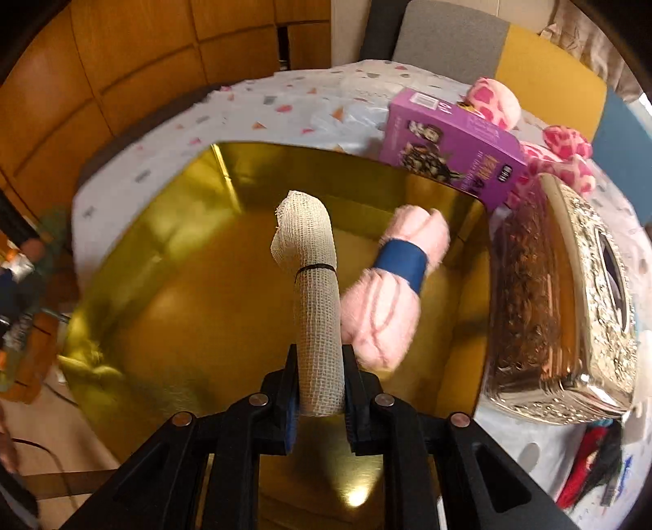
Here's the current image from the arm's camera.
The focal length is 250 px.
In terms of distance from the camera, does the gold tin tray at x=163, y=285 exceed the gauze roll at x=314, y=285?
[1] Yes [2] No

[1] Yes

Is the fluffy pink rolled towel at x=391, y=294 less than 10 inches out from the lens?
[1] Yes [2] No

[1] Yes

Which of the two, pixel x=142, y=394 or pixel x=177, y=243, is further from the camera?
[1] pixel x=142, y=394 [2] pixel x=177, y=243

[2] pixel x=177, y=243

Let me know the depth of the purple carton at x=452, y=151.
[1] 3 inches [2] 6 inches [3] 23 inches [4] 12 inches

[2] 6 inches

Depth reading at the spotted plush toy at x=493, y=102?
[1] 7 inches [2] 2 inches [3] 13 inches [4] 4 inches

[1] 7 inches

